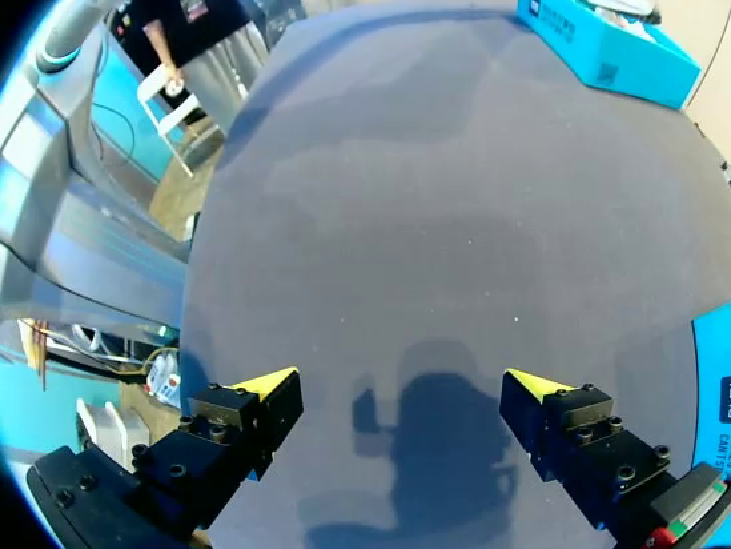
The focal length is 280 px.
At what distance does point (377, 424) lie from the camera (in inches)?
8.85

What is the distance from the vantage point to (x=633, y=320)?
0.597 ft

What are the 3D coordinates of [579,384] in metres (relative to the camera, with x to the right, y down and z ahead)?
(0.190, 0.102, 0.184)

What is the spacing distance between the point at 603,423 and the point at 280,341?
0.273 metres

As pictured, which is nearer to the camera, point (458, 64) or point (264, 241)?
point (264, 241)

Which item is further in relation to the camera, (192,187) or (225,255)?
(192,187)

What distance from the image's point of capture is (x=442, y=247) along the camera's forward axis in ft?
0.855

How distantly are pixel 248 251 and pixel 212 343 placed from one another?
12.0 cm

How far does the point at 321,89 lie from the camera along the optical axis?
40.1 centimetres

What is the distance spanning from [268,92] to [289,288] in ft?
1.386

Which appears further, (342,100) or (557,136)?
(342,100)

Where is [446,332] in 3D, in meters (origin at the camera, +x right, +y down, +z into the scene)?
(0.070, 0.051, 0.235)

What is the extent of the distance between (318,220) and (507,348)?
0.768 ft

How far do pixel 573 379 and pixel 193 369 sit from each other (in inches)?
16.46

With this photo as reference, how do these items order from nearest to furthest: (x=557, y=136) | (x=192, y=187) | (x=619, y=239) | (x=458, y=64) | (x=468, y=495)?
(x=468, y=495)
(x=619, y=239)
(x=557, y=136)
(x=458, y=64)
(x=192, y=187)

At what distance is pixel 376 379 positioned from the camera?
0.238 meters

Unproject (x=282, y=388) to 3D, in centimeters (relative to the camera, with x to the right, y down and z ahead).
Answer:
(-3.2, 4.2, 9.5)

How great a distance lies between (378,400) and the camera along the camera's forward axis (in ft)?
0.759

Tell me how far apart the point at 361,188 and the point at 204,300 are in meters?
0.241

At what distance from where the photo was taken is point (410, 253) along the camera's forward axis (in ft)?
0.875

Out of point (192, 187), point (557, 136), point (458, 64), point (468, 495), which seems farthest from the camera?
point (192, 187)

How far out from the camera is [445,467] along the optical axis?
0.196 metres

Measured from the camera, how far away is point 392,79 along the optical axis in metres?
0.368
